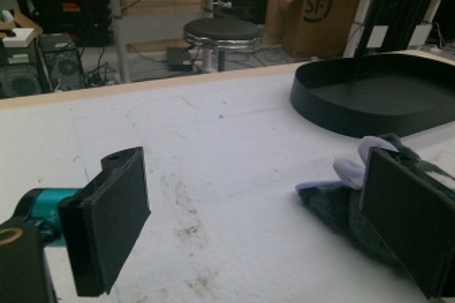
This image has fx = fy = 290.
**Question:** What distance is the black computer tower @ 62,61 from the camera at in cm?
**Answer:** I'd estimate 135 cm.

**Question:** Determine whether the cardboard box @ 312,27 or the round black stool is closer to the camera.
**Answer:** The closer one is the round black stool.

